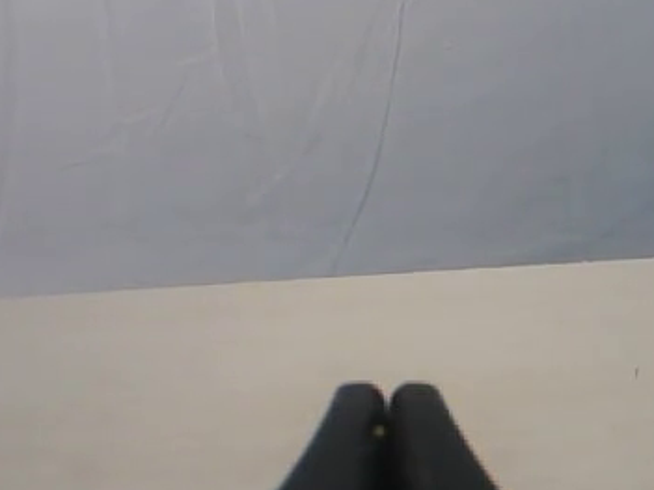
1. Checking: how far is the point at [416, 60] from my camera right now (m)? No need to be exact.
I'd say 0.81 metres.
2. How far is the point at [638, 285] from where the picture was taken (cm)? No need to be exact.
67 centimetres.
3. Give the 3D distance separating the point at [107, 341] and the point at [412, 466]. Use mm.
Close to 600 millimetres.
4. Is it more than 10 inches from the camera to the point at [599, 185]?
yes
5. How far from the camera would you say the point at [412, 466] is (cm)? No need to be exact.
The point at [412, 466] sits about 9 centimetres away.
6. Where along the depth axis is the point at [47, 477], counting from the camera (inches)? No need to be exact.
21 inches.
